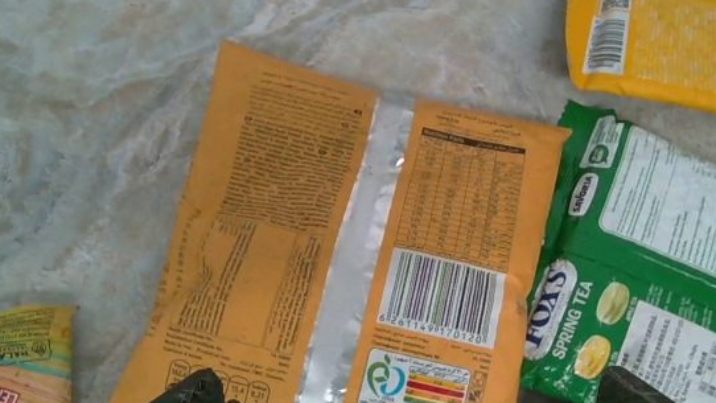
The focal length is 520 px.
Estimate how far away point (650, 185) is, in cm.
22.6
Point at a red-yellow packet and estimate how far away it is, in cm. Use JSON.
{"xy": [21, 387], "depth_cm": 19.3}
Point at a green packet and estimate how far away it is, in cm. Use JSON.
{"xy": [682, 280], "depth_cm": 21.2}
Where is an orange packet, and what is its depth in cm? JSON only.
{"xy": [444, 280], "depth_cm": 19.7}
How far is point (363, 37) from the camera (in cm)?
25.1
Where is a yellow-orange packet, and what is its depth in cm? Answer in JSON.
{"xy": [702, 3], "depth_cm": 24.3}
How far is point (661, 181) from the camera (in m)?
0.227
